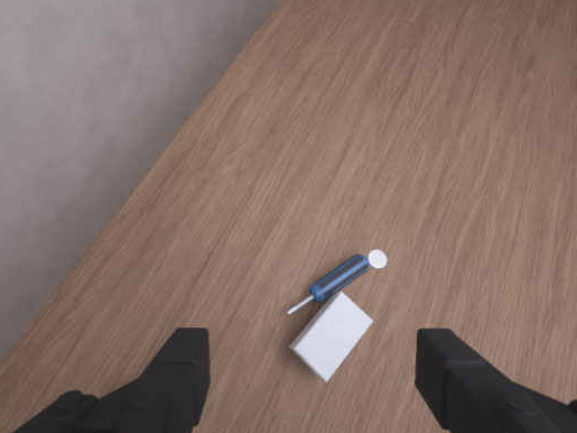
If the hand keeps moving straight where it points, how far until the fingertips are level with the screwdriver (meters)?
Depth-wise, along the approach, the screwdriver lies in front of the fingers by 0.245 m.
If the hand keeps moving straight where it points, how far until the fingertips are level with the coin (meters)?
Depth-wise, along the approach, the coin lies in front of the fingers by 0.276 m.
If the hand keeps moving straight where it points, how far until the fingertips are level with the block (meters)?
Depth-wise, along the approach, the block lies in front of the fingers by 0.197 m.
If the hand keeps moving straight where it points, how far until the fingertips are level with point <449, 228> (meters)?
Depth-wise, along the approach, point <449, 228> lies in front of the fingers by 0.302 m.
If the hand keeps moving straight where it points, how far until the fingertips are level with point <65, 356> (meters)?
Depth-wise, along the approach, point <65, 356> lies in front of the fingers by 0.211 m.
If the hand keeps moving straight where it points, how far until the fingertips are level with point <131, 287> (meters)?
Depth-wise, along the approach, point <131, 287> lies in front of the fingers by 0.247 m.
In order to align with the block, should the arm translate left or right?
In the photo, the block is found to the right of the gripper.
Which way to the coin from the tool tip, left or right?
The coin is positioned to the gripper's right.
